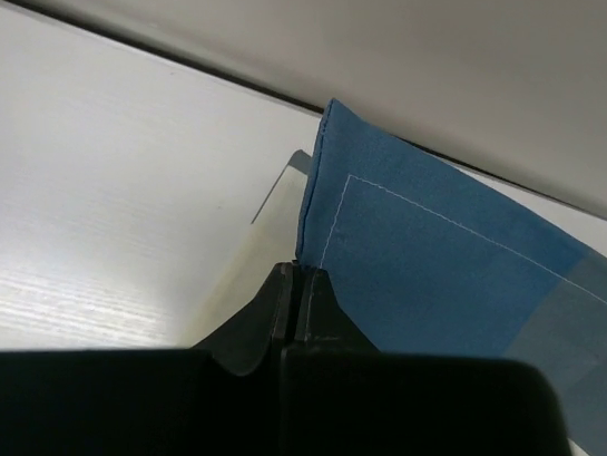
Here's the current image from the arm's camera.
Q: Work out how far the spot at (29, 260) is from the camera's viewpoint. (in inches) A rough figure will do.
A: Roughly 13 inches.
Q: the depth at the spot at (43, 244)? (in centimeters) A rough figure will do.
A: Looks like 33 centimeters.
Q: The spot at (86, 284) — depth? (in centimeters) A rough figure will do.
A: 33 centimeters or so.
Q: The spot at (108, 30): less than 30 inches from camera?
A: Yes
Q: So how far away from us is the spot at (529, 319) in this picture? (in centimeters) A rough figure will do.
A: Looks like 23 centimeters.
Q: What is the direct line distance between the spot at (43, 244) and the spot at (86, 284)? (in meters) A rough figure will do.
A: That's roughly 0.04 meters.
